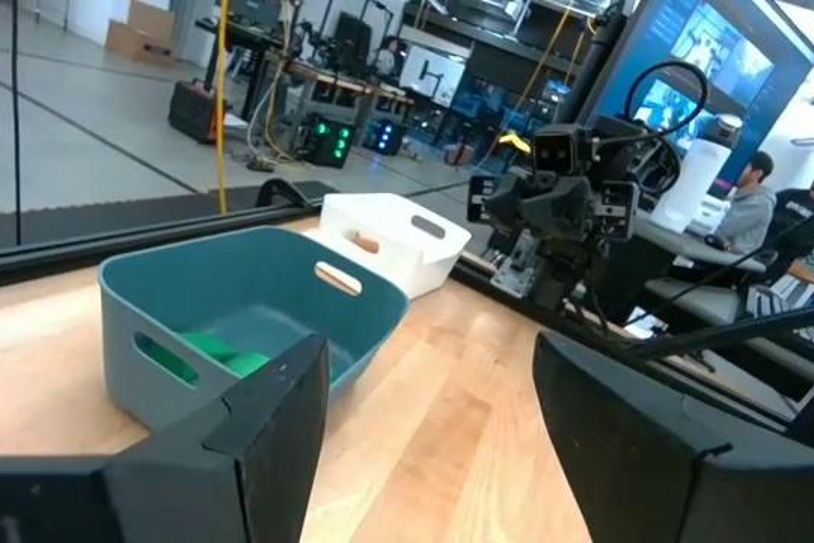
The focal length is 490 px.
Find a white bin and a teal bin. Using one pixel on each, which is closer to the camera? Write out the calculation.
White bin: at (419, 263), depth ≈ 53.2 cm
Teal bin: at (238, 287), depth ≈ 41.2 cm
Comparison: 41.2 < 53.2
Closer: teal bin
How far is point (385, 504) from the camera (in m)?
0.300
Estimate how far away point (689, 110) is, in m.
1.095
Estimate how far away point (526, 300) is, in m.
0.699
